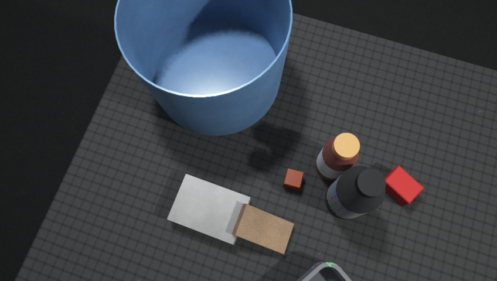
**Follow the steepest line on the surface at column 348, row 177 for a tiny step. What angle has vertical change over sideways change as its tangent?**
63 deg

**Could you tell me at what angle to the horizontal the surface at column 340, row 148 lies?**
0 deg

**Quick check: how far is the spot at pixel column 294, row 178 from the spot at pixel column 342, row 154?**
10.2 cm

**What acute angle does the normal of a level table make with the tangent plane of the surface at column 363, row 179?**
90 deg

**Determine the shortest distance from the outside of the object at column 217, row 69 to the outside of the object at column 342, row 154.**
9.7 cm

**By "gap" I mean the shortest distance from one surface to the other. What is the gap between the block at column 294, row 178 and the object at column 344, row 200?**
3.8 cm

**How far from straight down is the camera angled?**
16 deg

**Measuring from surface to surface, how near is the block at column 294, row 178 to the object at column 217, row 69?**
8.5 cm

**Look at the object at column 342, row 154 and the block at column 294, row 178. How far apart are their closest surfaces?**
2.1 cm

